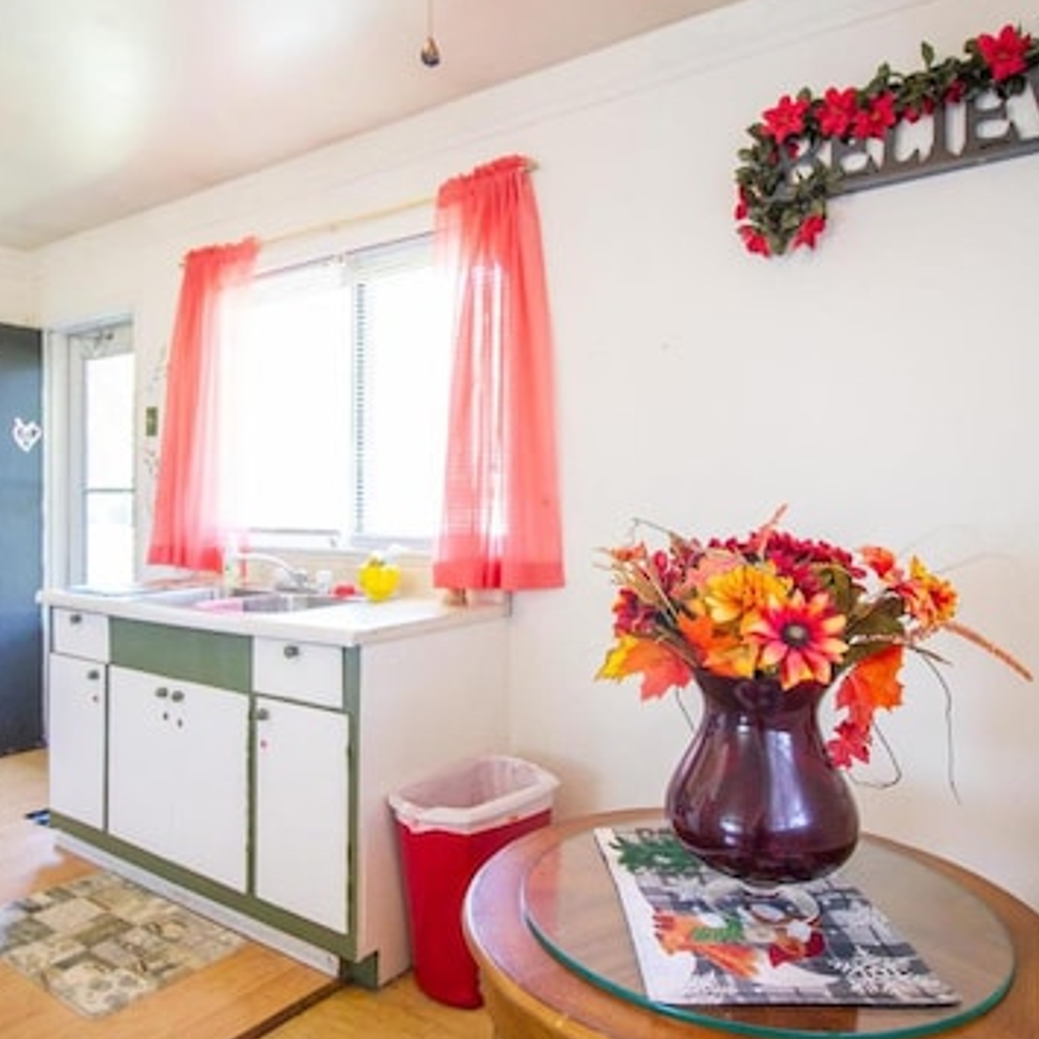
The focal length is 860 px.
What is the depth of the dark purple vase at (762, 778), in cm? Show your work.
Edge pixels: (762, 680), (762, 883)
Actual size ≈ 26.5 cm
Size in the image = 883 − 680 = 203 px
Depth = focal length × actual size ÷ size in the image = 860 × 26.5 ÷ 203 = 112.3 cm
